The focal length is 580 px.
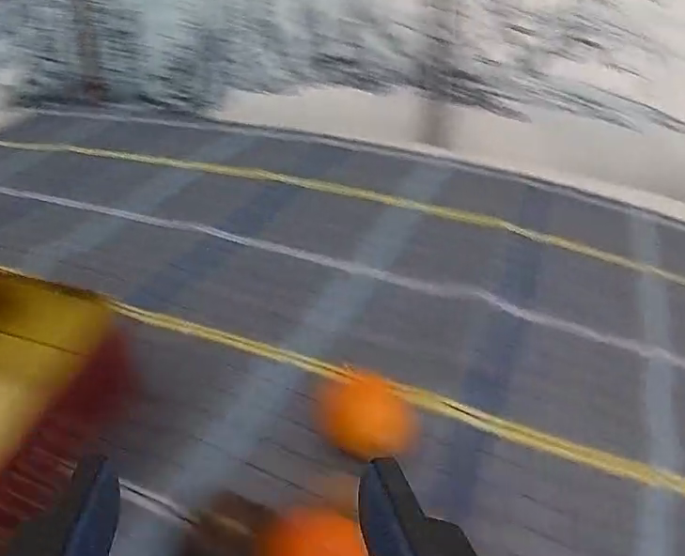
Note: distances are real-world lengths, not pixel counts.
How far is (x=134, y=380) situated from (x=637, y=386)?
0.927 feet

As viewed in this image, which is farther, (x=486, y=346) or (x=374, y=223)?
(x=374, y=223)

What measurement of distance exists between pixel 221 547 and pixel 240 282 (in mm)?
205

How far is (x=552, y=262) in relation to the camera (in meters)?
0.413

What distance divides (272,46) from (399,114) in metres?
0.186

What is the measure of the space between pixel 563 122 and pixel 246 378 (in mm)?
551

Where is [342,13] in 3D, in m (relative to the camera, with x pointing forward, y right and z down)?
(0.671, 0.011, -0.329)

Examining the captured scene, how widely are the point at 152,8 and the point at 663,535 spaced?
0.795 metres

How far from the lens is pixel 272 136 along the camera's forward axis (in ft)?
1.994

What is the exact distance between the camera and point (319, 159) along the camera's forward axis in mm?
558

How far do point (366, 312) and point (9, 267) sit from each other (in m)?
0.259

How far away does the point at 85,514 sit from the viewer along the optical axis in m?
0.080

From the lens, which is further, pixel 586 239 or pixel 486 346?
pixel 586 239

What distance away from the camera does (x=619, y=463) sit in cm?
25.6

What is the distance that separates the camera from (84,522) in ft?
0.258

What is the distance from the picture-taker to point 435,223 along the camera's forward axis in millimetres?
451

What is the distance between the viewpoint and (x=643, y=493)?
240 millimetres

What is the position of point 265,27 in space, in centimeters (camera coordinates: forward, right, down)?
(69.8, -8.9, -32.6)

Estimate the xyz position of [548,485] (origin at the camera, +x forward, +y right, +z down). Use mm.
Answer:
(244, 98, 92)

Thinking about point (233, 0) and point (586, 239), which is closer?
point (586, 239)

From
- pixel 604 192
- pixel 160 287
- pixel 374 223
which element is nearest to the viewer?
pixel 160 287

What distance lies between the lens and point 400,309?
0.352m

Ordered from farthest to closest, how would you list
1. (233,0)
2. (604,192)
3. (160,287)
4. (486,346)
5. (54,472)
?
(233,0) → (604,192) → (160,287) → (486,346) → (54,472)
